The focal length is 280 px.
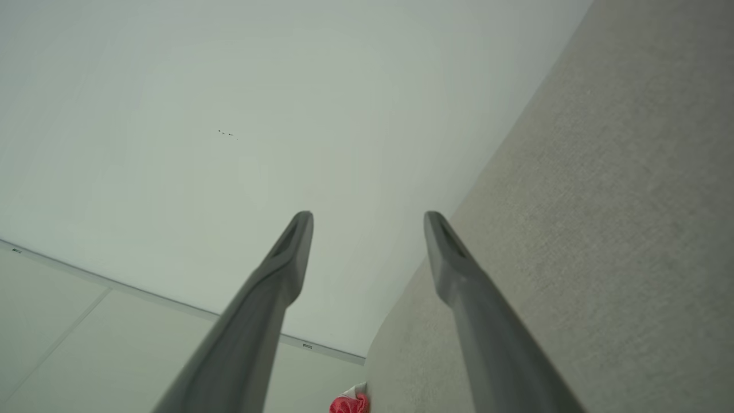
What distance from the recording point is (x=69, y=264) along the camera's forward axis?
3.456ft

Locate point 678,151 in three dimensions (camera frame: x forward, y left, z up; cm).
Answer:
(15.9, -19.0, 3.1)

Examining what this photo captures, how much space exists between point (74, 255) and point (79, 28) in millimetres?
918

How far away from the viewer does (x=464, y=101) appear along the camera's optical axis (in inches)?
21.09

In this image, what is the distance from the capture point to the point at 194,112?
64.0cm

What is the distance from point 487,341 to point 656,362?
6.16 inches

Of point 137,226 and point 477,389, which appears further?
point 137,226

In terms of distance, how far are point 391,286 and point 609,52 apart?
0.75m

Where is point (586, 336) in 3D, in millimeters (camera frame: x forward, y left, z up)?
(179, -146, -88)

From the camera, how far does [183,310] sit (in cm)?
94.1

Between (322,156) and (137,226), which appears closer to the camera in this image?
(322,156)

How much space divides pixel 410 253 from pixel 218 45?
0.66 metres

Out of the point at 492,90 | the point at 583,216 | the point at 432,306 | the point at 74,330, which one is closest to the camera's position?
the point at 583,216

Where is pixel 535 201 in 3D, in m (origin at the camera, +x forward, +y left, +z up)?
(0.272, -0.167, 0.003)

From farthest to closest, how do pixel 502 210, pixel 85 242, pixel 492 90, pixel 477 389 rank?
1. pixel 85 242
2. pixel 492 90
3. pixel 502 210
4. pixel 477 389

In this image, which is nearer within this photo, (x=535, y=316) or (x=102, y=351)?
(x=535, y=316)

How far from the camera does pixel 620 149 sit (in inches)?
7.83

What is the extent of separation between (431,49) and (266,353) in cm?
54.9

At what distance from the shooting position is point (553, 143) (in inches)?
10.92

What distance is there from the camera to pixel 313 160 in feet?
2.17

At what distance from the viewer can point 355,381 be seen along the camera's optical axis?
107.8 cm

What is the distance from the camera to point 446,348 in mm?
338

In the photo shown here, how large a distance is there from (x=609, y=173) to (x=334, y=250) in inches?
27.30
